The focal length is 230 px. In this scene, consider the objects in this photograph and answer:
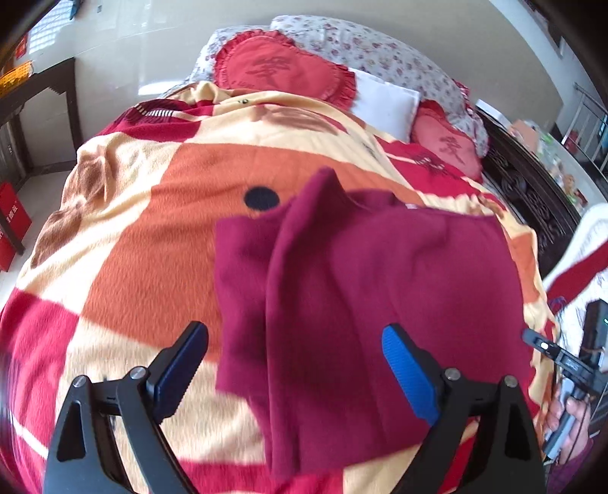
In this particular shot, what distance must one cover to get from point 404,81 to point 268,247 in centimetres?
90.6

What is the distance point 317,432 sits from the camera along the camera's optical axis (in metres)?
0.124

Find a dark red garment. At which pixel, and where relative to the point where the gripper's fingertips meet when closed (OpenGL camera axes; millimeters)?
(361, 304), offset (56, -2, -54)

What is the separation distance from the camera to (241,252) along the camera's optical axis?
169 mm

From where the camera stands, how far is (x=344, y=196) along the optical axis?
0.687ft

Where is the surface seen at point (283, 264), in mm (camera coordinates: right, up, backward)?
(-8, -3, -172)

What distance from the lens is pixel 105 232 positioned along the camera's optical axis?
6.58 inches

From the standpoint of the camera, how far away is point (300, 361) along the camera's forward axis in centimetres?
14.5

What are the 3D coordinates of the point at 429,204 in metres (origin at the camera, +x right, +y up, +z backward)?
(0.189, 0.078, -0.280)

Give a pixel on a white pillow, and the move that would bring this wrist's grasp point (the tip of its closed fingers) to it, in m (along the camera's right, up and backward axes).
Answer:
[383,102], offset (0.287, 0.535, -0.447)

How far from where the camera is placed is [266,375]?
0.131 m

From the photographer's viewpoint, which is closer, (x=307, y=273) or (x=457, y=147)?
(x=307, y=273)

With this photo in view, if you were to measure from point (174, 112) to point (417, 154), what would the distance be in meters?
0.479

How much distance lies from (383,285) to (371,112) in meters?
0.624

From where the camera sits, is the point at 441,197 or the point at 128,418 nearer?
the point at 128,418

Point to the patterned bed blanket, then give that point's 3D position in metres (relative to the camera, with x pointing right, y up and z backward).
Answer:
[144,273], at (-0.120, -0.011, -0.159)

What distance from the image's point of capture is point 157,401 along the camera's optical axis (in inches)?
2.30

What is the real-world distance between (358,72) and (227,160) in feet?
2.220

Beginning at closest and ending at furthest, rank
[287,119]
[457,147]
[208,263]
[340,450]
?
1. [340,450]
2. [208,263]
3. [287,119]
4. [457,147]

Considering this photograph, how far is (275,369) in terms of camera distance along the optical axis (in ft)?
0.442
